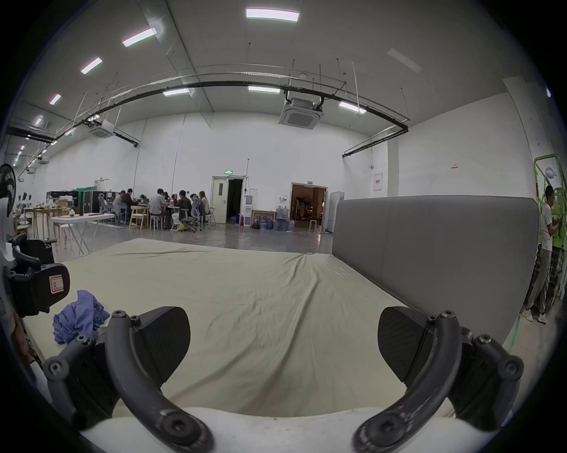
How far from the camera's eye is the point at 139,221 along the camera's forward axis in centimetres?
414.3

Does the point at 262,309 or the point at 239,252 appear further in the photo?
the point at 239,252

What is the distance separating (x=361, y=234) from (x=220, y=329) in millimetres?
969

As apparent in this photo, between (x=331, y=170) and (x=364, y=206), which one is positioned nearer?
(x=364, y=206)

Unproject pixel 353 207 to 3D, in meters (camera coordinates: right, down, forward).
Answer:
(0.520, -0.140, 1.175)

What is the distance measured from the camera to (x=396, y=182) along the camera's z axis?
6.498m

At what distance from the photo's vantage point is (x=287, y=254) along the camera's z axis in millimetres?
1389

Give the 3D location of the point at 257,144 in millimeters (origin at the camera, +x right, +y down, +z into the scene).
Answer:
(-1146, -3616, 6754)

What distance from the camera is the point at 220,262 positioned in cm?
105.5

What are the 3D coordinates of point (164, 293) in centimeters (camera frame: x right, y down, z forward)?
(-50.3, 28.1, 55.7)

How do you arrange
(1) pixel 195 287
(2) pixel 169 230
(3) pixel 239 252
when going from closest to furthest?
(1) pixel 195 287
(3) pixel 239 252
(2) pixel 169 230

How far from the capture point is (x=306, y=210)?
8.301 meters

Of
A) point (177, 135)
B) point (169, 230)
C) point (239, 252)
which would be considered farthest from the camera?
point (177, 135)

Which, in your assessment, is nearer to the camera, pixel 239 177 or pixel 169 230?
pixel 169 230

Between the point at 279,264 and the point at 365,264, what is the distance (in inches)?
22.36

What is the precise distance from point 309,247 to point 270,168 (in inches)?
169.60

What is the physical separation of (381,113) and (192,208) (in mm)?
5965

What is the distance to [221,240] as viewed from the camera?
402.8cm

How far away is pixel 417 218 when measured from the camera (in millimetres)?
592

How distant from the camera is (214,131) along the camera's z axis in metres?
6.374

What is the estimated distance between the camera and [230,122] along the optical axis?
642.2cm

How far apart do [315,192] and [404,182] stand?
427.9 centimetres

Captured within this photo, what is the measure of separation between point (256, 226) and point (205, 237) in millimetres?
2677
